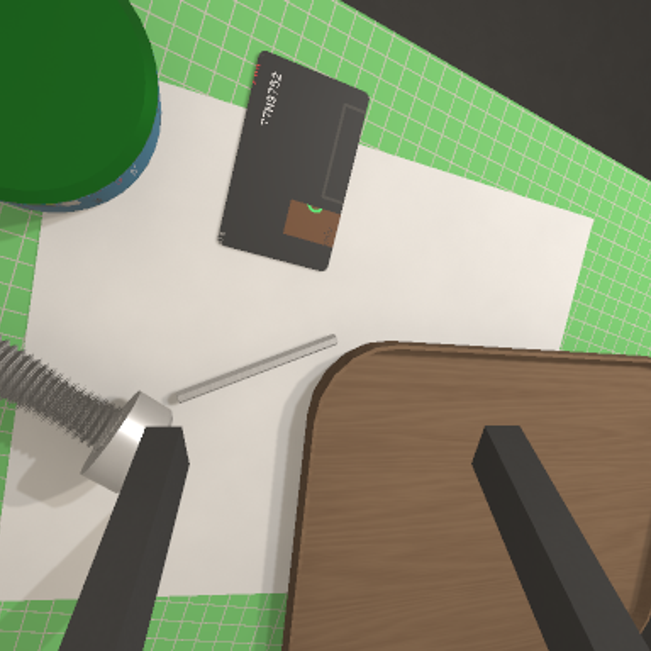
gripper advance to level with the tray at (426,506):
68 millimetres.
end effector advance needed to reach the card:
128 millimetres.
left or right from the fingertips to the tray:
Right.
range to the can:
135 millimetres.
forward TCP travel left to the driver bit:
80 millimetres.
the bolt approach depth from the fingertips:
43 millimetres.
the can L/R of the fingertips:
Left.
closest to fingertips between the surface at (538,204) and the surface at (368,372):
The surface at (368,372).
